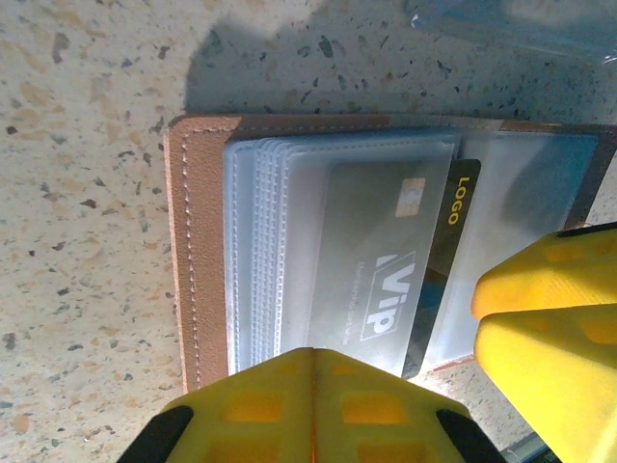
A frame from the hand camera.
Q1. Would a straight approach by the gripper miss the holder seen at (308, 231) by more than 0.5 in? (Y/N)
A1. Y

Q2. Does the dark credit card seen at (386, 270) have to be shifted right or left in the frame to come in line with the gripper?
A2. left

